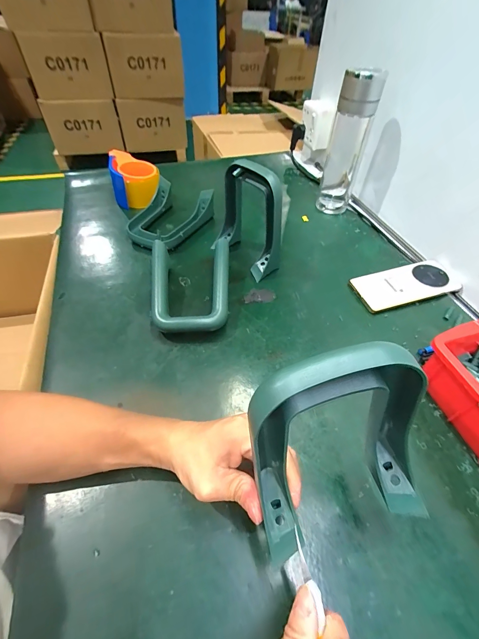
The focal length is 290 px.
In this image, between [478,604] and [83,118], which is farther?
[83,118]

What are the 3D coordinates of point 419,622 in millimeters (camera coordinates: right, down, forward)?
(146, 245, 237)

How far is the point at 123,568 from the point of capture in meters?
0.253

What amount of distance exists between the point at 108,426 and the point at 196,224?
0.422m

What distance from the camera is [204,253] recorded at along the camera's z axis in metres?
0.549

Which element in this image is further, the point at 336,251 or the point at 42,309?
the point at 336,251

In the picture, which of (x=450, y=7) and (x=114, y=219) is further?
(x=114, y=219)

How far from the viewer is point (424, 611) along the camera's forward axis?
24.1cm

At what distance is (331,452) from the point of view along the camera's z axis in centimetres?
32.3

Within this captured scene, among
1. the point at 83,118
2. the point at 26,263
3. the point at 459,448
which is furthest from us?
the point at 83,118

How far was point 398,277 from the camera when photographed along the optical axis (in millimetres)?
488

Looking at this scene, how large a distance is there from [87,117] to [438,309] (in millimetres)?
2354

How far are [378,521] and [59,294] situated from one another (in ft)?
1.688

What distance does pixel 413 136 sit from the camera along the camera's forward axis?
52.7cm

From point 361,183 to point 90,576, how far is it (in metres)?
0.752

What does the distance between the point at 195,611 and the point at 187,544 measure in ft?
0.148

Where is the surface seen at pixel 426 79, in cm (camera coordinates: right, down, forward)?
(31.4, -40.2, 49.1)

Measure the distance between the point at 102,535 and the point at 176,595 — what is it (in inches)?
3.30

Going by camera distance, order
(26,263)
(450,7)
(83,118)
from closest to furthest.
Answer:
(450,7), (26,263), (83,118)

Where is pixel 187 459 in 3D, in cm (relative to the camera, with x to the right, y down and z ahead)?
(-4.4, 11.9, 24.9)

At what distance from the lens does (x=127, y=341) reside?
16.54 inches

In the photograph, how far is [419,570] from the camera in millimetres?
258

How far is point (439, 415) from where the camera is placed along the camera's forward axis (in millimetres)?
352
